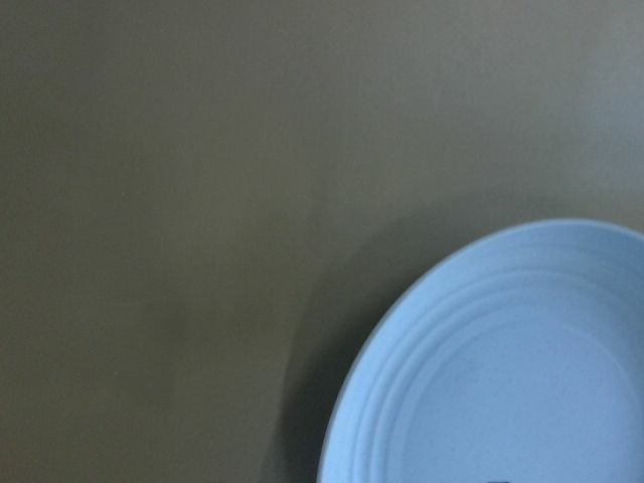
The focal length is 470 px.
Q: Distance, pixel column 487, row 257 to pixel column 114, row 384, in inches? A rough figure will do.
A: 7 in
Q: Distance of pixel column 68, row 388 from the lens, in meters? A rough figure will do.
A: 0.19 m
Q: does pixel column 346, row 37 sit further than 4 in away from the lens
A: yes
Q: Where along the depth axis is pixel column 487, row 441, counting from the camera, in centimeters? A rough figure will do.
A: 22 cm
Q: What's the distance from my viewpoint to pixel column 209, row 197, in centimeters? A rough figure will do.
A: 20 cm
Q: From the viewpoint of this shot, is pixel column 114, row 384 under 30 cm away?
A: yes
